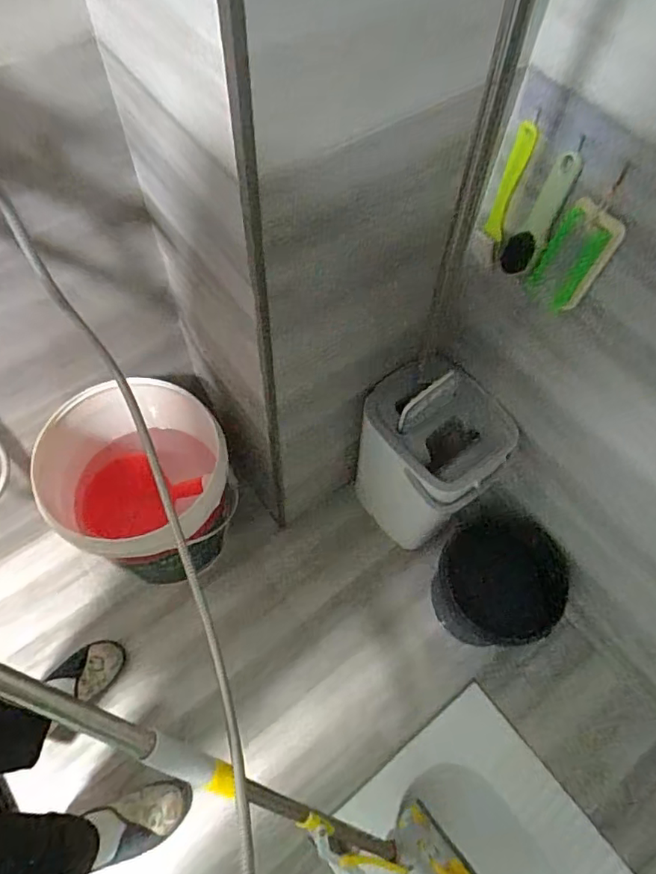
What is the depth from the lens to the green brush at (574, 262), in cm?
67.3
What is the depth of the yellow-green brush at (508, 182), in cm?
68.9
